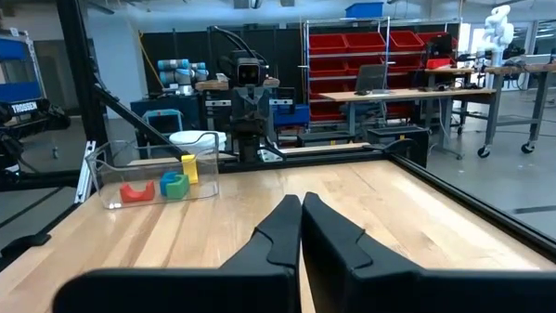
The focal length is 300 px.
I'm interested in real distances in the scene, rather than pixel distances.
straight-line distance point (40, 47) to point (4, 281) = 5.08 m.
point (40, 47) distance from viewpoint = 4.14 m.
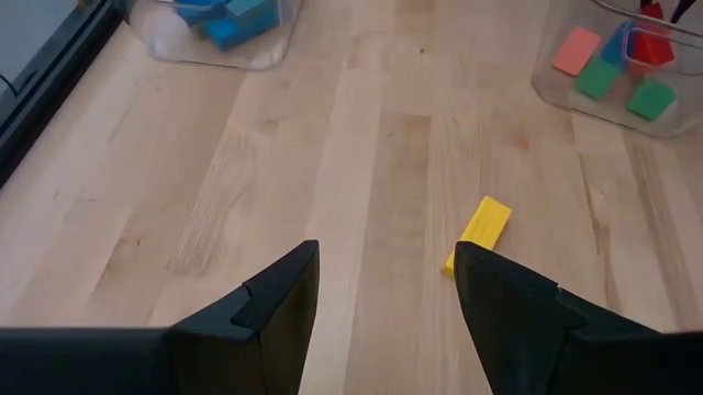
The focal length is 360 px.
straight-line distance point (247, 306) to point (45, 90) = 0.38 m.
point (127, 305) distance from viewpoint = 0.25 m.
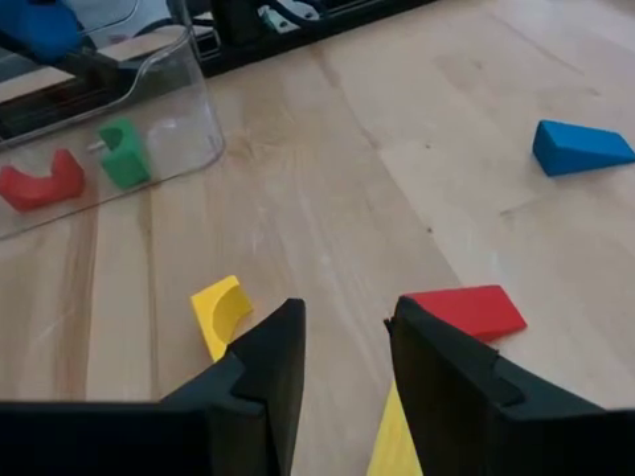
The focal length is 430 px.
straight-line distance point (68, 218) to point (494, 195) = 0.35 m.
point (494, 195) distance from viewpoint = 0.29 m.
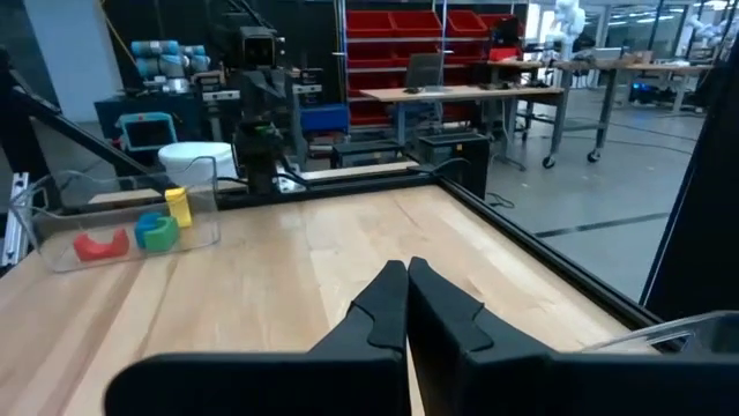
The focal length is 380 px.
straight-line distance point (403, 135) to point (81, 38) = 3.56 m.
point (519, 22) distance from viewpoint = 3.69 m.
